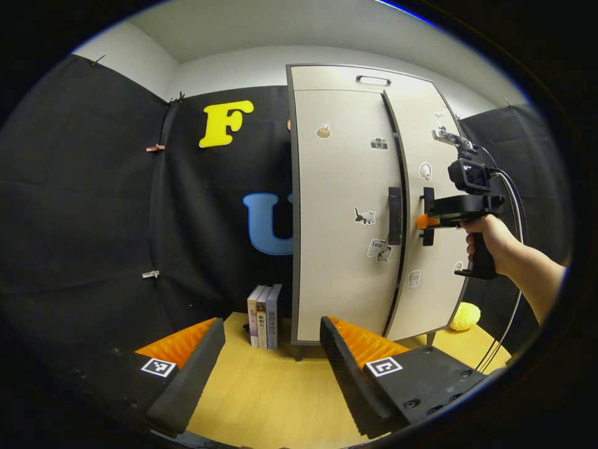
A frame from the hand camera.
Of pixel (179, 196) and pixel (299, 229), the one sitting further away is pixel (179, 196).
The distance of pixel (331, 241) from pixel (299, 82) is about 0.52 m.
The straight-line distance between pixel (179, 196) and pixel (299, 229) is 0.71 m.
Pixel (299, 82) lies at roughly 0.45 m from the camera.
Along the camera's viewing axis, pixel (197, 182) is 0.86 m out.
